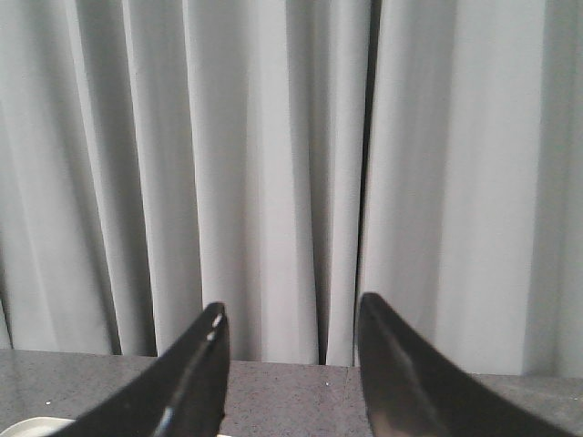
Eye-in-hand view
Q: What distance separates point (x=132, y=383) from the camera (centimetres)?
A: 7.6
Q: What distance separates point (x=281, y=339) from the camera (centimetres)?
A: 71.5
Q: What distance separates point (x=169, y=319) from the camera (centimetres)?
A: 75.4
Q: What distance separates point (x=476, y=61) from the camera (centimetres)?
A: 60.4
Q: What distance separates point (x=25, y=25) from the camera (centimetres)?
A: 67.4
